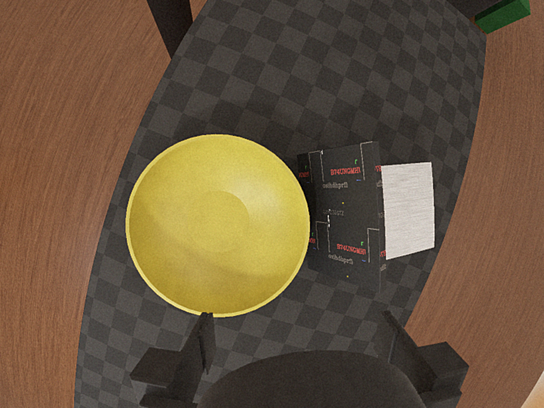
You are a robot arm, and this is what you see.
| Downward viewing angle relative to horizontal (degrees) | 79 |
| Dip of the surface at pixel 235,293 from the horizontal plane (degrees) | 53 |
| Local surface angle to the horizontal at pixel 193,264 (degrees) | 30 |
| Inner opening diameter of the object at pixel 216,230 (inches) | 8.0 |
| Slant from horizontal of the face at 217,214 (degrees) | 0 |
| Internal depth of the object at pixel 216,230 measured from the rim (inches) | 2.6 |
